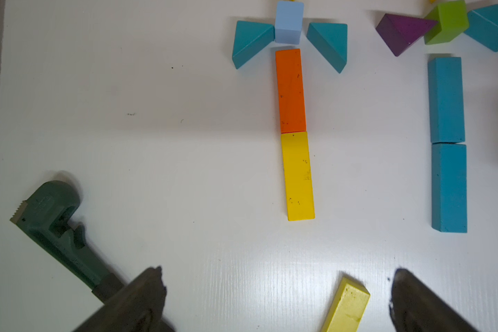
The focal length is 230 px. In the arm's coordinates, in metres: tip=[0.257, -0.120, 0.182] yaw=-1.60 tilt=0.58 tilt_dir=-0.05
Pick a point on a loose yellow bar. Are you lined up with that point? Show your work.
Loose yellow bar: at (341, 320)
Spot straight below the gripper: (275, 213)
Offset right in the picture ≈ 0.069 m
Offset up in the picture ≈ -0.101 m
Picture right, in the arm's axes = (cos(yaw), sin(yaw)) = (cos(-1.60), sin(-1.60)) = (-0.029, -1.000)
Picture up, in the arm's axes = (-sin(yaw), cos(yaw)) = (1.000, -0.029)
Move = offset right · picture right + offset up · picture up = 0.069 · (-0.029, -1.000) + (-0.101) · (1.000, -0.029) = (-0.103, -0.066) m
Goal = tip + move = (0.257, -0.120) + (-0.103, -0.066) = (0.154, -0.186) m
Length of the move = √((-0.103)² + (-0.066)²) = 0.122 m
Lined up (within 0.02 m)? 0.122 ≥ 0.02, so no
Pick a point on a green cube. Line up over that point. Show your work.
Green cube: at (446, 21)
Spot straight below the gripper: (275, 213)
Offset right in the picture ≈ 0.182 m
Offset up in the picture ≈ 0.192 m
Picture right, in the arm's axes = (cos(yaw), sin(yaw)) = (cos(-1.60), sin(-1.60)) = (-0.029, -1.000)
Picture up, in the arm's axes = (-sin(yaw), cos(yaw)) = (1.000, -0.029)
Move = offset right · picture right + offset up · picture up = 0.182 · (-0.029, -1.000) + 0.192 · (1.000, -0.029) = (0.187, -0.188) m
Goal = tip + move = (0.257, -0.120) + (0.187, -0.188) = (0.444, -0.308) m
Length of the move = √(0.187² + (-0.188)²) = 0.265 m
Already lined up (within 0.02 m)? 0.265 ≥ 0.02, so no
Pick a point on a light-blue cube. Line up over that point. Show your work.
Light-blue cube: at (289, 21)
Spot straight below the gripper: (275, 213)
Offset right in the picture ≈ 0.016 m
Offset up in the picture ≈ 0.196 m
Picture right, in the arm's axes = (cos(yaw), sin(yaw)) = (cos(-1.60), sin(-1.60)) = (-0.029, -1.000)
Picture up, in the arm's axes = (-sin(yaw), cos(yaw)) = (1.000, -0.029)
Move = offset right · picture right + offset up · picture up = 0.016 · (-0.029, -1.000) + 0.196 · (1.000, -0.029) = (0.196, -0.022) m
Goal = tip + move = (0.257, -0.120) + (0.196, -0.022) = (0.453, -0.142) m
Length of the move = √(0.196² + (-0.022)²) = 0.197 m
Already lined up (within 0.02 m)? 0.197 ≥ 0.02, so no
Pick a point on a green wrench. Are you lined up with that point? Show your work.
Green wrench: at (56, 229)
Spot straight below the gripper: (275, 213)
Offset right in the picture ≈ -0.240 m
Offset up in the picture ≈ -0.013 m
Picture right, in the arm's axes = (cos(yaw), sin(yaw)) = (cos(-1.60), sin(-1.60)) = (-0.029, -1.000)
Picture up, in the arm's axes = (-sin(yaw), cos(yaw)) = (1.000, -0.029)
Move = offset right · picture right + offset up · picture up = -0.240 · (-0.029, -1.000) + (-0.013) · (1.000, -0.029) = (-0.006, 0.240) m
Goal = tip + move = (0.257, -0.120) + (-0.006, 0.240) = (0.251, 0.120) m
Length of the move = √((-0.006)² + 0.240²) = 0.240 m
Lined up (within 0.02 m)? 0.240 ≥ 0.02, so no
